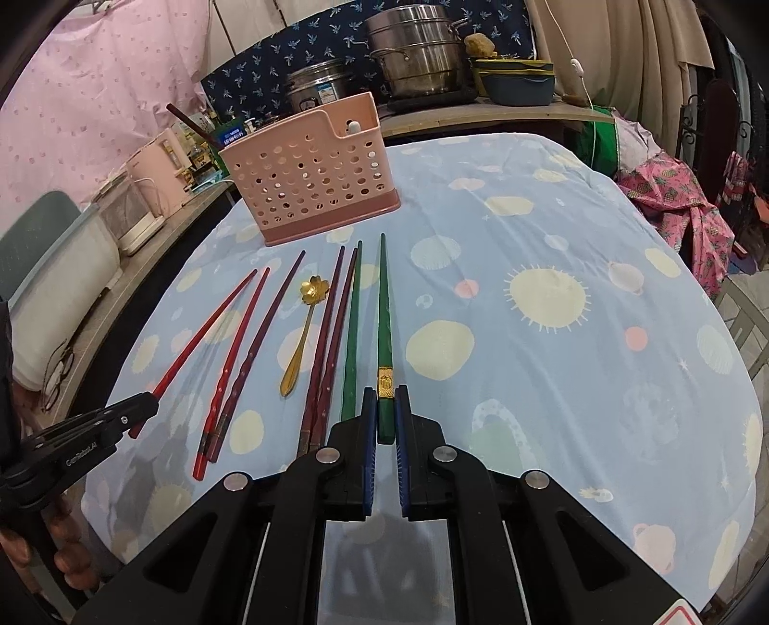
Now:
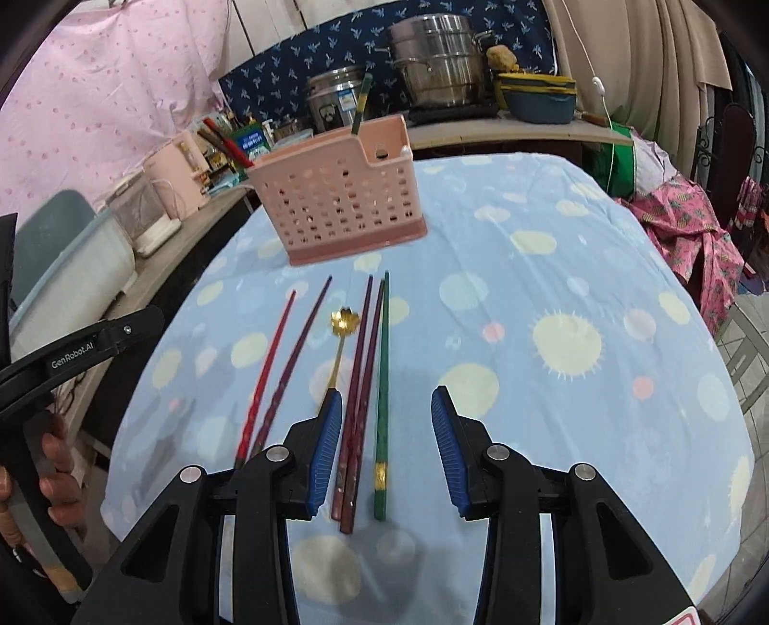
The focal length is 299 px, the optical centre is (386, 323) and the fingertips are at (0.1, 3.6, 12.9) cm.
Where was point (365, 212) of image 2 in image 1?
[336, 186]
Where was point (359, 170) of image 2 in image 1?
[327, 144]
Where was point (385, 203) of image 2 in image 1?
[356, 175]
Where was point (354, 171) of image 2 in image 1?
[323, 145]
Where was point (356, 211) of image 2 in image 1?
[327, 186]
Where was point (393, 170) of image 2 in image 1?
[361, 142]
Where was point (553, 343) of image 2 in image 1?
[533, 296]
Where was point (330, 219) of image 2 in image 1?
[301, 196]
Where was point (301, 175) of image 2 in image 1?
[271, 152]
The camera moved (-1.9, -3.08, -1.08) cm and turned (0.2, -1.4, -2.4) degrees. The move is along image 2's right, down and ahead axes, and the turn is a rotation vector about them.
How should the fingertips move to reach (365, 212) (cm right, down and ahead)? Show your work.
In image 1: (336, 186)
Lens distortion: too large to triangulate
Depth by eye ≈ 32.5 cm
Right of the camera ≈ -2.4 cm
Down from the camera ≈ -12.7 cm
From the fingertips = (right, down, depth) - fingertips = (-2.4, -12.7, 32.5) - (0.1, 3.6, 12.9) = (-2.5, -16.3, 19.6) cm
Between the fingers? no
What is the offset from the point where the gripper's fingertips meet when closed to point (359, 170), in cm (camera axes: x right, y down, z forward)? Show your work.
In image 1: (327, 144)
Lens distortion: too large to triangulate
Depth by eye ≈ 28.5 cm
Right of the camera ≈ -2.9 cm
Down from the camera ≈ -16.1 cm
From the fingertips = (right, down, depth) - fingertips = (-2.9, -16.1, 28.5) - (0.1, 3.6, 12.9) = (-3.0, -19.7, 15.6) cm
Between the fingers? no
